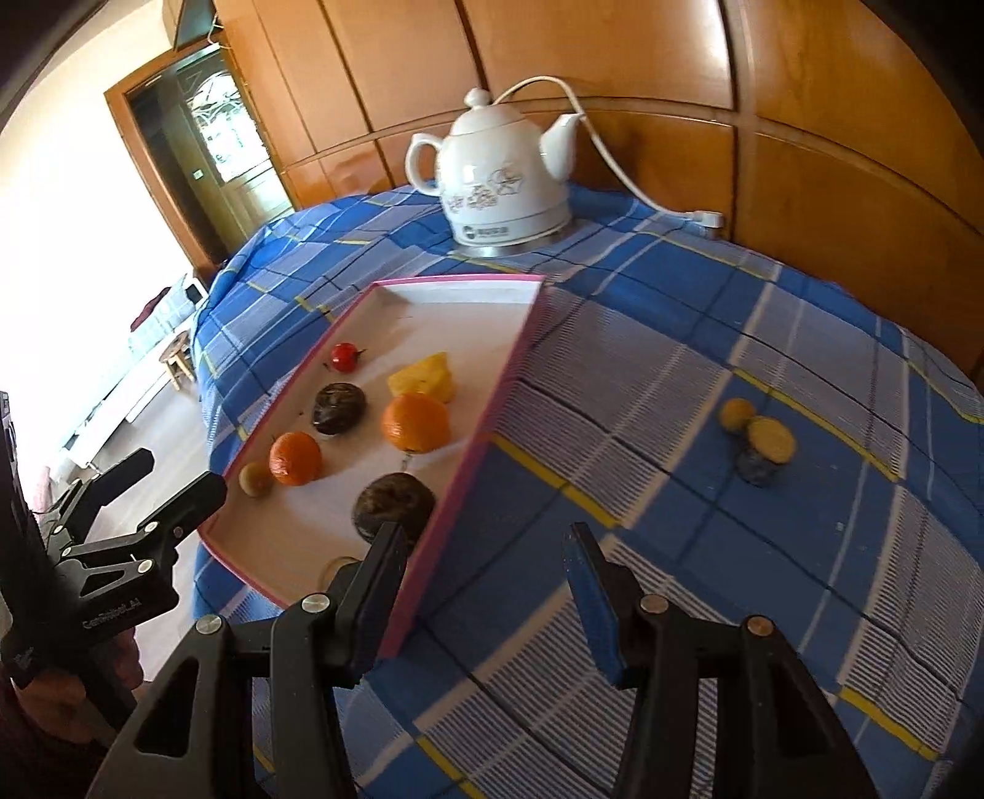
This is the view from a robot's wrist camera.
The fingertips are 7.0 cm off the work surface.
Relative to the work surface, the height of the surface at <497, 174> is 9.2 cm.
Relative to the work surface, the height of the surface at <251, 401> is 0.0 cm.
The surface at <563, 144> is 11.3 cm above the work surface.
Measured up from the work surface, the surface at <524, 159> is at 10.3 cm.
